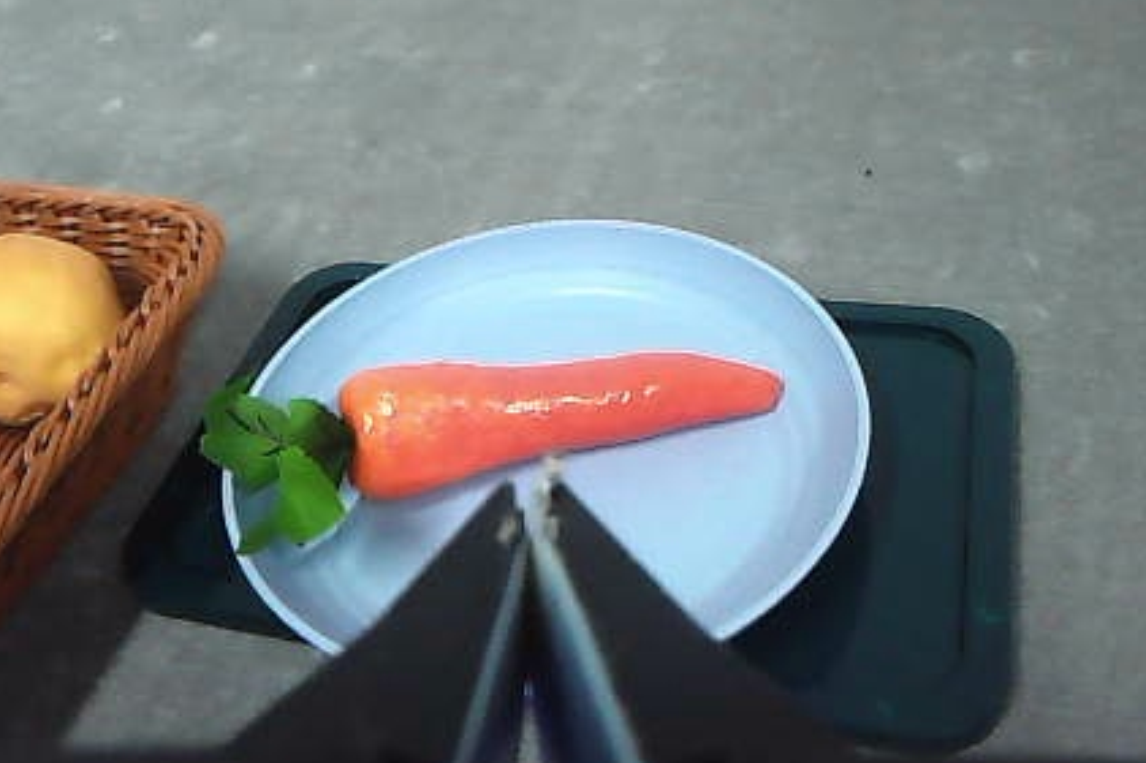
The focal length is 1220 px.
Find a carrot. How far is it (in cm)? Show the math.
Location: (433, 424)
Edge pixels: (355, 438), (768, 369)
Apparent size = √((768 − 355)² + (438 − 369)²) = 419 px
True size ≈ 13.2 cm
Distance = focal length × true size ÷ apparent size = 1220 × 13.2 ÷ 419 = 38.4 cm
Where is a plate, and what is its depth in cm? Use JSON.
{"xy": [729, 511], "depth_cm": 36.6}
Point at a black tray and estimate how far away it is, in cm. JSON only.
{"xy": [892, 642], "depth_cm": 33.1}
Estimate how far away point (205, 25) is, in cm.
69.6
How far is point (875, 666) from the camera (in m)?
0.326
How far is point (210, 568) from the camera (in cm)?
38.6
